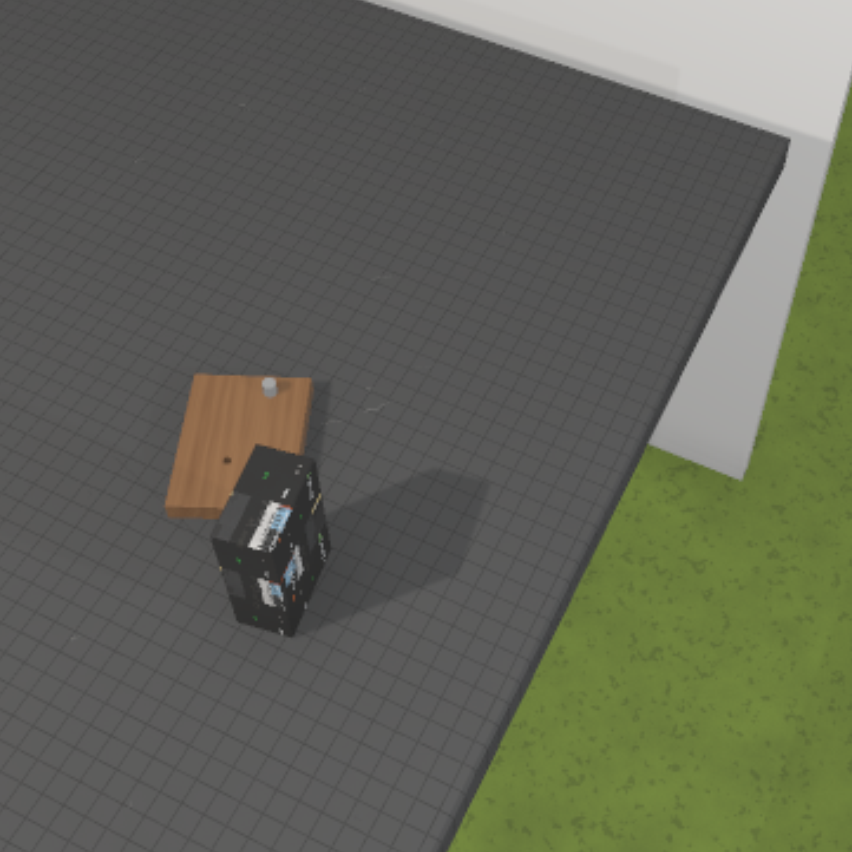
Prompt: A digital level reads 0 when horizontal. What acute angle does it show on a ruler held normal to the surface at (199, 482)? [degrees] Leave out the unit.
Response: 90

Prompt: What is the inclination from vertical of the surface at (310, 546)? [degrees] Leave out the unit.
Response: 0

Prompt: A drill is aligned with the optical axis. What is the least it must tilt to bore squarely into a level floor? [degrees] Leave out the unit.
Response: 34

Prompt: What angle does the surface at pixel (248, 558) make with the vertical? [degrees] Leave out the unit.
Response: 1

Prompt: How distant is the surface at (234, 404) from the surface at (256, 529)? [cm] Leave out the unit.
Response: 14.6

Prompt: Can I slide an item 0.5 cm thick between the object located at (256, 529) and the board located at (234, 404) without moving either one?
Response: yes

